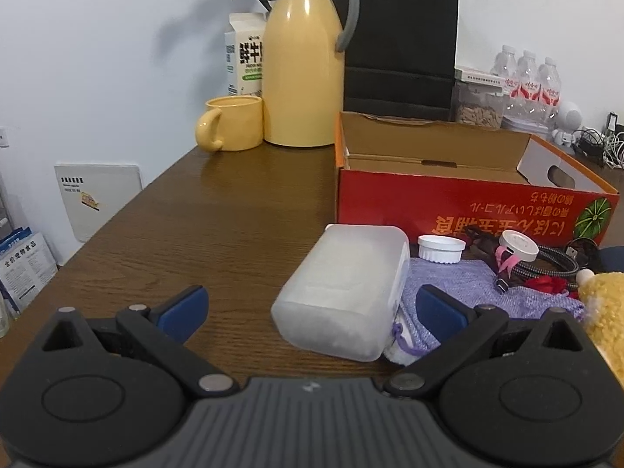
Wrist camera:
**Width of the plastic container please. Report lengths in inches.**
2.5 in

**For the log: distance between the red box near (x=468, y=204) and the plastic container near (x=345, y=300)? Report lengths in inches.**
6.2 in

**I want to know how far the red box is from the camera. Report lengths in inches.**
10.2 in

